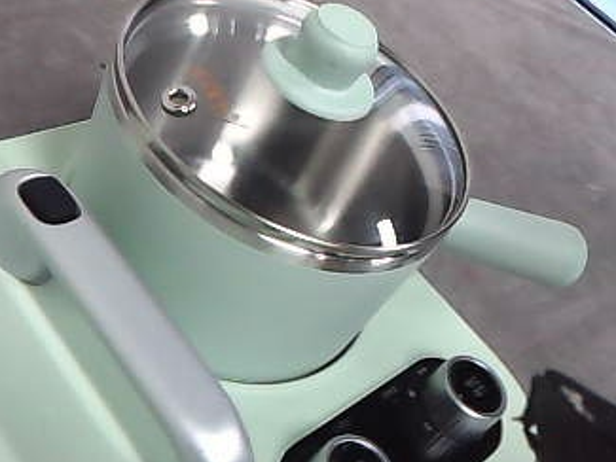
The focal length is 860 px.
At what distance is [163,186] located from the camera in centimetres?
30.4

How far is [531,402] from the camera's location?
0.129 metres

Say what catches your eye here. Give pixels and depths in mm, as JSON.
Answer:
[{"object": "chrome handle", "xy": [124, 347], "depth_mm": 267}]

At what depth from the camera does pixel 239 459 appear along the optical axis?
0.859 ft

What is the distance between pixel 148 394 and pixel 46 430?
1.59 inches

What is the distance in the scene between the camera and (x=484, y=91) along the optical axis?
0.745 m

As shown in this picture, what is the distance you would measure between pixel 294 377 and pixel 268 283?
0.076 metres

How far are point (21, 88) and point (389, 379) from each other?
27.8cm

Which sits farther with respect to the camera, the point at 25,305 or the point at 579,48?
the point at 579,48

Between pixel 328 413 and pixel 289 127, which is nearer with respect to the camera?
pixel 289 127

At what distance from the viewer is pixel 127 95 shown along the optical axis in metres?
0.312

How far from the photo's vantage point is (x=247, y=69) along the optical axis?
0.346 m

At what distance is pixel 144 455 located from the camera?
0.914 ft

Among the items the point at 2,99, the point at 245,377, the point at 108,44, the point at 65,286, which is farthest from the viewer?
the point at 108,44

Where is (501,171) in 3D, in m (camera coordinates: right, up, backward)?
(0.148, 0.046, -0.673)

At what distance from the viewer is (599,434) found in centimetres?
10.3

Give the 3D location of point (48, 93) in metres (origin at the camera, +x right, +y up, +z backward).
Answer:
(-0.157, 0.083, -0.510)

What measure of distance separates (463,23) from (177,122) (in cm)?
56.2
